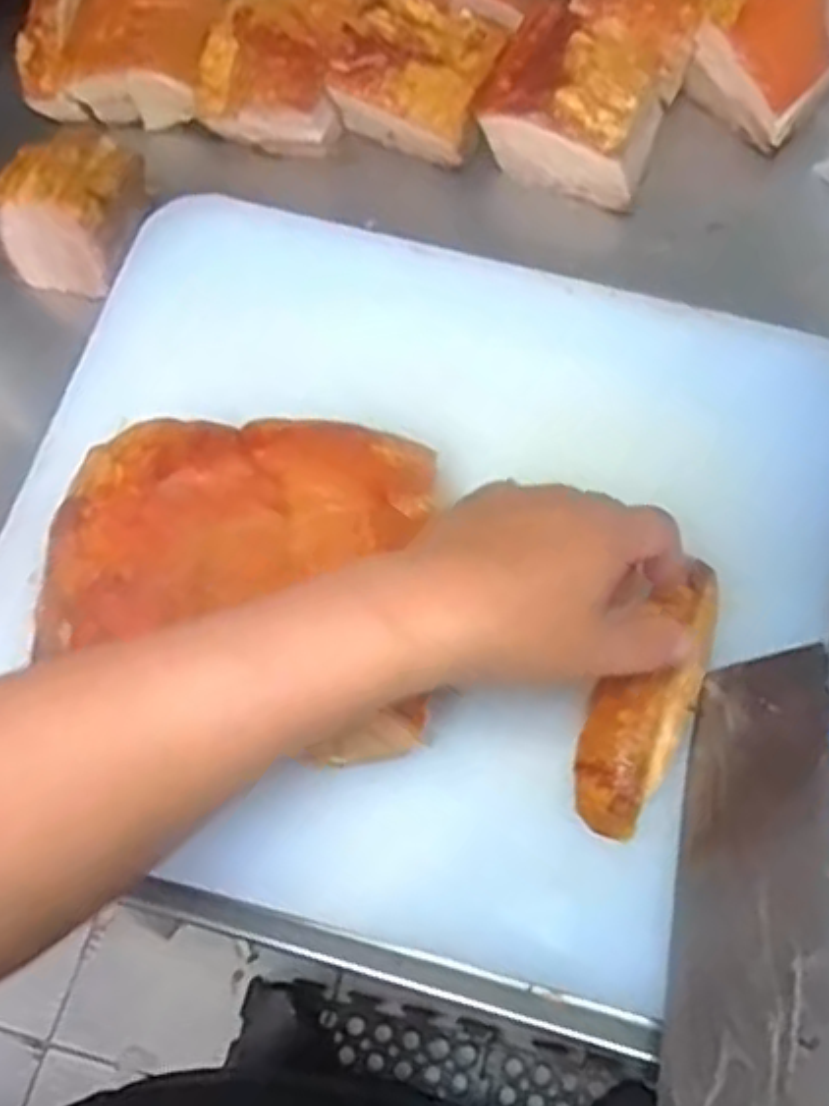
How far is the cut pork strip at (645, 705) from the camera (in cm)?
50.2
